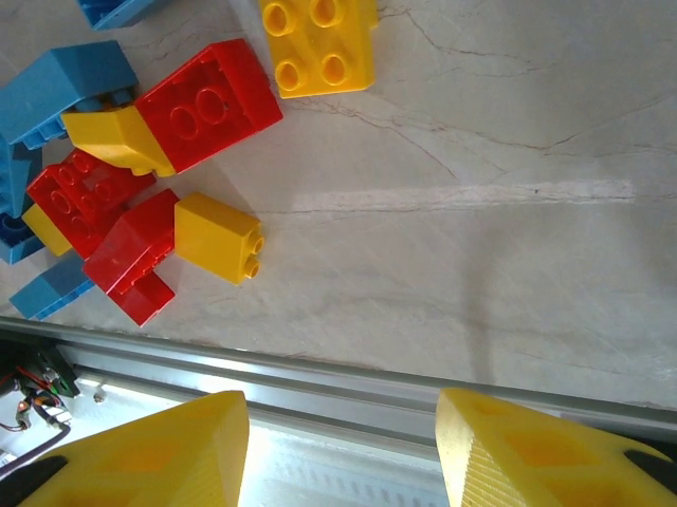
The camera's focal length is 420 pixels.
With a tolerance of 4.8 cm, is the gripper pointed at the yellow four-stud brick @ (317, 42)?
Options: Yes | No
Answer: No
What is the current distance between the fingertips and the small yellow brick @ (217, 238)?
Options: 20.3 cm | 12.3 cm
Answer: 12.3 cm
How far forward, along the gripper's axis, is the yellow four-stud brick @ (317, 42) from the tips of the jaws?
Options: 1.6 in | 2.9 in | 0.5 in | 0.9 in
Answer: 2.9 in
